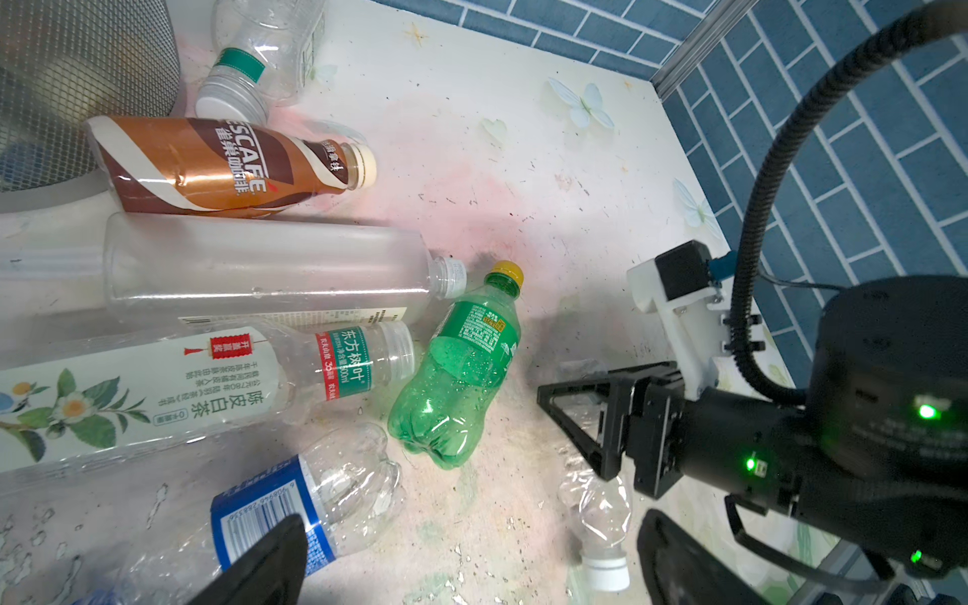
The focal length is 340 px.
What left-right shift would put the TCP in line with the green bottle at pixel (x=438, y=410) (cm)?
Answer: left 2
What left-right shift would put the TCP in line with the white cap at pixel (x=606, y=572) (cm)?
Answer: right 11
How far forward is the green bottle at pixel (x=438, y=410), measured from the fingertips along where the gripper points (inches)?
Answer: 4
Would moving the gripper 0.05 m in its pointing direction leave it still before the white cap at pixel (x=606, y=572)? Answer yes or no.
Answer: yes
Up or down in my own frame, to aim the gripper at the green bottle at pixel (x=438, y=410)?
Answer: down
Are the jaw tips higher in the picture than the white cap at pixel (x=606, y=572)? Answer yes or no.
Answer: yes
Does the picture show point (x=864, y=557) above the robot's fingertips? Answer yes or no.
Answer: no
